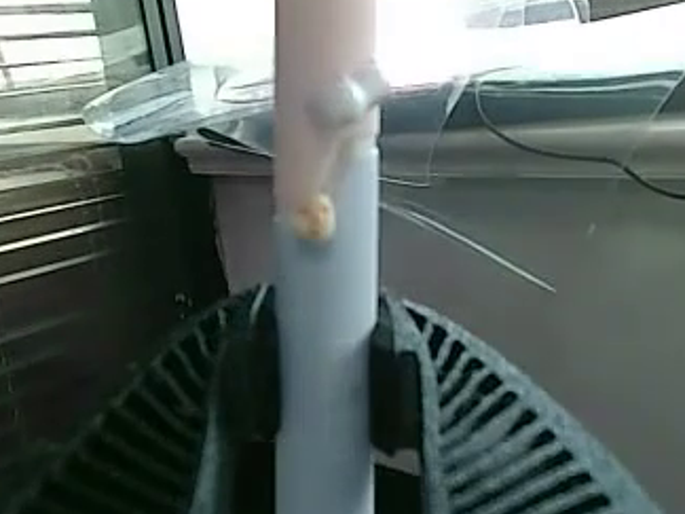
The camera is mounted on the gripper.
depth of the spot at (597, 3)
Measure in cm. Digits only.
108.1

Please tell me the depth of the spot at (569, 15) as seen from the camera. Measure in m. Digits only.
0.788

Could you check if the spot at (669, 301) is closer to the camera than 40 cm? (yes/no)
No.

